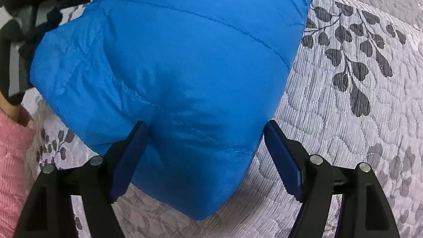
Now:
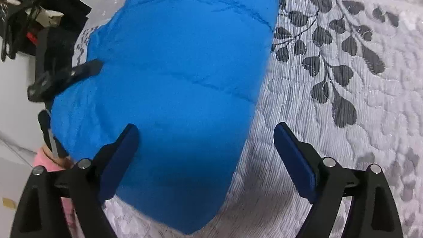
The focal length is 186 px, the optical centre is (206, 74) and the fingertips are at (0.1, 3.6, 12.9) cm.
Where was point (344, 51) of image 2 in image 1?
[362, 51]
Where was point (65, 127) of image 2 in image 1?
[54, 73]
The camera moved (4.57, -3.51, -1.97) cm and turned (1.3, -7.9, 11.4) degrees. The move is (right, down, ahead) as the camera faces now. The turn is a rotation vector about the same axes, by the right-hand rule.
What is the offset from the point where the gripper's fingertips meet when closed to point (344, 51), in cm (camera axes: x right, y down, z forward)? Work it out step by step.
Same point in image 1: (362, 51)
Lens distortion: too large to triangulate
Depth ≈ 14.7 cm
Right of the camera ≈ 13.8 cm
Down from the camera ≈ -2.3 cm
Offset = (right, down, depth) − fingertips = (13.8, -2.3, 14.7) − (0.1, 3.6, 12.9) = (13.7, -5.9, 1.8) cm
Between the fingers? no
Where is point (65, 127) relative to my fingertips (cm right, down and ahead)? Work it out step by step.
Same point in image 1: (54, 73)
Lens distortion: too large to triangulate
Depth ≈ 15.9 cm
Right of the camera ≈ -15.9 cm
Down from the camera ≈ 6.1 cm
Offset = (right, down, depth) − fingertips = (-15.9, 6.1, 15.9) − (0.1, 3.6, 12.9) = (-16.0, 2.5, 3.0) cm
Between the fingers? no
